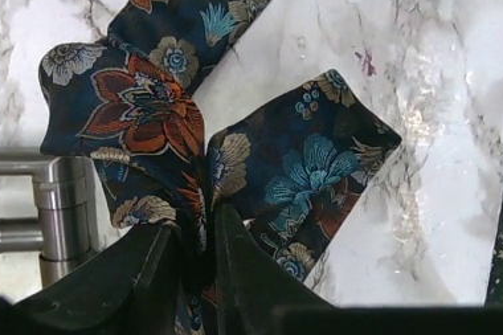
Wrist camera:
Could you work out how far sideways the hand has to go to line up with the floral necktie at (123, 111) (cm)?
left: 2.0 centimeters
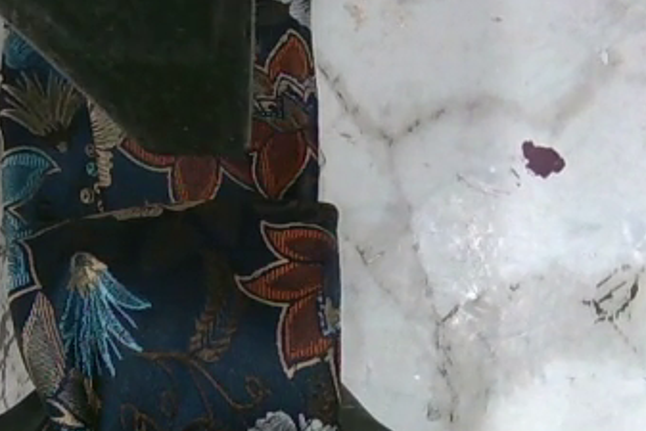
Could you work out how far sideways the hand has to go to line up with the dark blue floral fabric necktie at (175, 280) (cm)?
left: 0.2 centimeters
